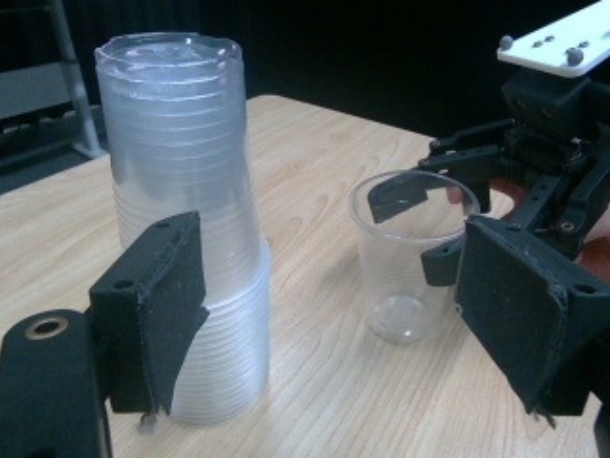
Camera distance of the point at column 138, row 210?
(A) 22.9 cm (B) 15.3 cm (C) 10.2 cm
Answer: (B)
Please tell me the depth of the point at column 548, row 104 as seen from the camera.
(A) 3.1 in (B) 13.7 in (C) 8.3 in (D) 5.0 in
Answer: (C)
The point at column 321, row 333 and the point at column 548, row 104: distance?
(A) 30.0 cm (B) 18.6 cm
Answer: (B)
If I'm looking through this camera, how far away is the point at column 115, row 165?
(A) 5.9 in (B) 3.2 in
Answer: (A)
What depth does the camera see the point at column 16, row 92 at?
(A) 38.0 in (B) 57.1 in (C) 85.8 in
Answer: (B)
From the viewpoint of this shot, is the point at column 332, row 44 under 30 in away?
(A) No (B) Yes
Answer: (A)
